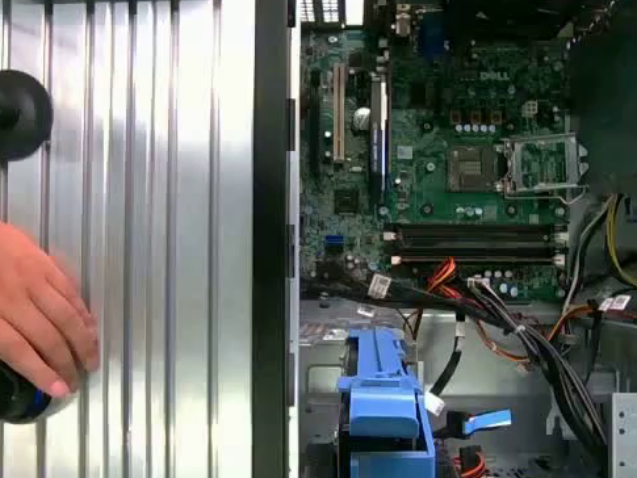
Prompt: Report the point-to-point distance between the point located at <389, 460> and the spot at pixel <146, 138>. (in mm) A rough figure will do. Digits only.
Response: 436

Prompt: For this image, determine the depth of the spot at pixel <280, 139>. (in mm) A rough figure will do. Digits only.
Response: 311

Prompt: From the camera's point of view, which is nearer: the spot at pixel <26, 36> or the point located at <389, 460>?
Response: point located at <389, 460>

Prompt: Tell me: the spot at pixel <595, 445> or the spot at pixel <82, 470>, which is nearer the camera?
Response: spot at pixel <595, 445>

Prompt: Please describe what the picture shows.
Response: The picture shows an open computer case containing a green circuit board, cables and blue plastic parts, beside a ribbed silver metallic surface with a person's hand at the left edge.

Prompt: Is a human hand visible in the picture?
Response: Yes, at the left edge.

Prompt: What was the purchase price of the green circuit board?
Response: The photo cannot tell its price.

